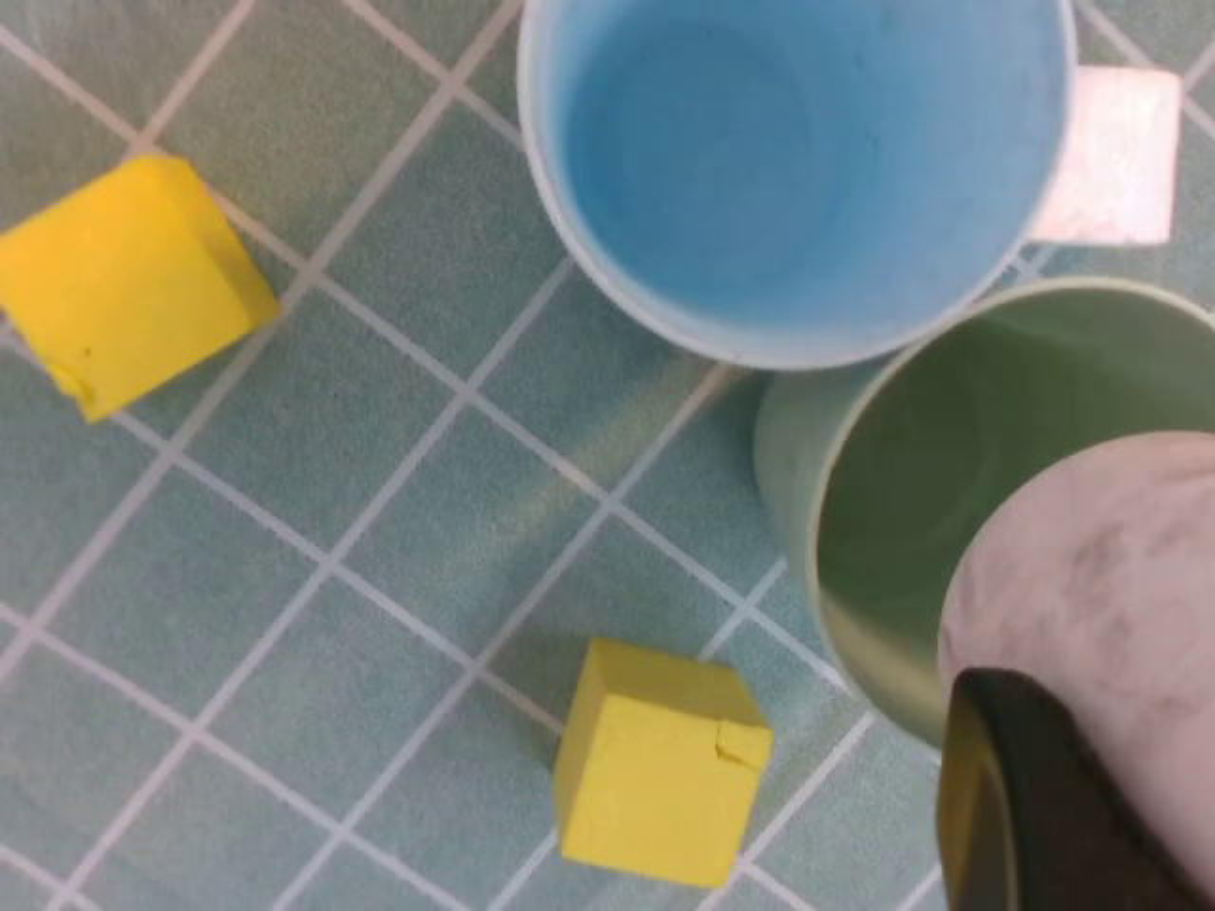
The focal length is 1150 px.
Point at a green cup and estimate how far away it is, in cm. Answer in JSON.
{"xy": [887, 456], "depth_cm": 24.7}
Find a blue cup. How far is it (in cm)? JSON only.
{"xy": [790, 181], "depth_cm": 23.9}
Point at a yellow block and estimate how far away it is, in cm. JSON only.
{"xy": [128, 283], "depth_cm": 20.2}
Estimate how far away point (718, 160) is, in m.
0.240
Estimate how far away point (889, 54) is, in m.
0.204
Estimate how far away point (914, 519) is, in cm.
24.8
